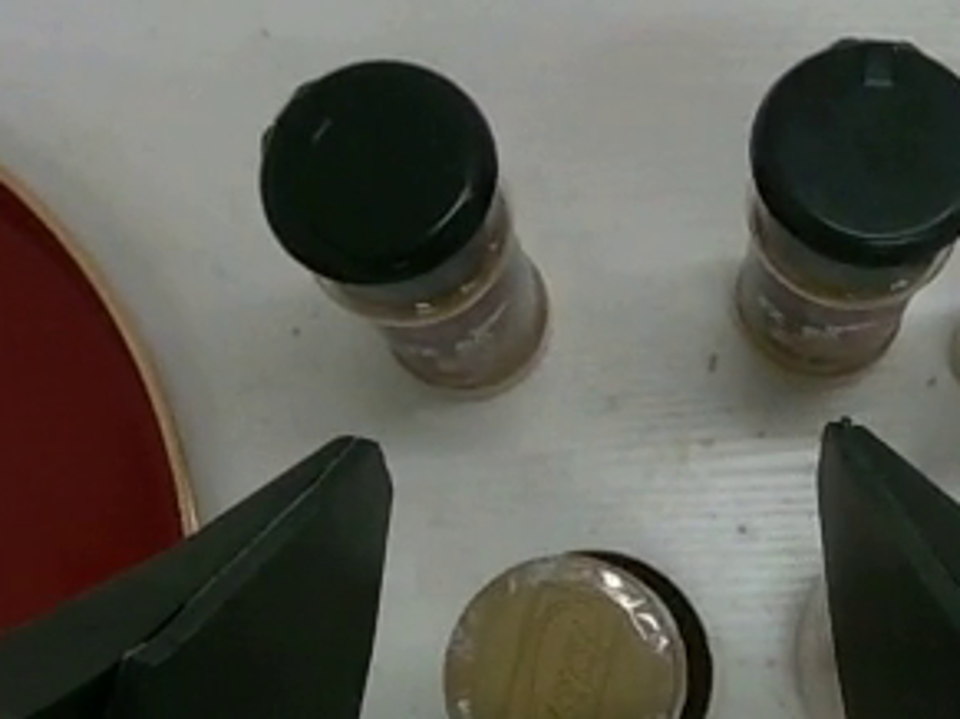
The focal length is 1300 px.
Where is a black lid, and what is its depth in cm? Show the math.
Location: (875, 159)
Opposite edges: (789, 71), (954, 237)
Apparent span = sqrt((954 - 789)^2 + (237 - 71)^2) = 234 px
True span: about 4.0 cm
Distance = focal length * true span / apparent span = 1300 * 4.0 / 234 = 22.2 cm
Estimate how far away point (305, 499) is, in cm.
11.9
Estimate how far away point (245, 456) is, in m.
0.313
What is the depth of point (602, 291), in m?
0.322
